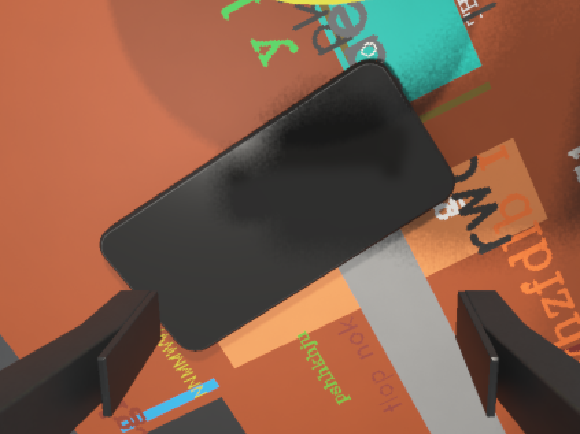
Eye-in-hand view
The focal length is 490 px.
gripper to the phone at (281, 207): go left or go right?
left
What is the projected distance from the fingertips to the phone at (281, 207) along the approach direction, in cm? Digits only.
8.1
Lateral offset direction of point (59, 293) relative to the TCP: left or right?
left
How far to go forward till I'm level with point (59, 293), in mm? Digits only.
86
